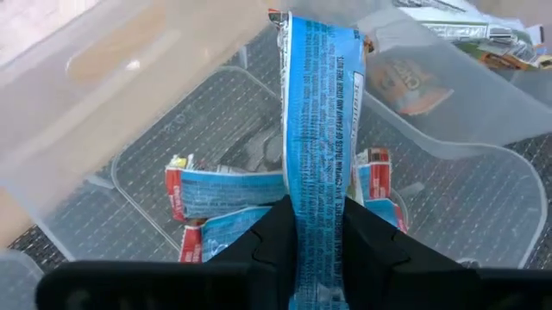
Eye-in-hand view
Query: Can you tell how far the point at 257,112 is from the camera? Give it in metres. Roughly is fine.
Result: 0.21m
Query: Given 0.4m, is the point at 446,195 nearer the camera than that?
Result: yes
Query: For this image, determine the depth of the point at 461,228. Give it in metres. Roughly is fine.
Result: 0.19m
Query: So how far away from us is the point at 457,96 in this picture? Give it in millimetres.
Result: 214mm
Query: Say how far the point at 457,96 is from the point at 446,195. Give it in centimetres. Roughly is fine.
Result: 8cm
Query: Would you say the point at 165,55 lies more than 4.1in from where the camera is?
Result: yes
